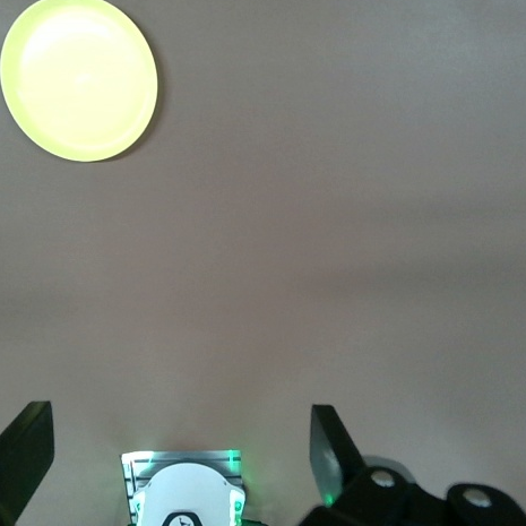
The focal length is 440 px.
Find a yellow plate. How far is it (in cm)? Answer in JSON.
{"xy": [78, 74], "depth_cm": 52.0}
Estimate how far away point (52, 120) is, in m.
0.538
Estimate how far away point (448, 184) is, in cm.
55.9
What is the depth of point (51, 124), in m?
0.539
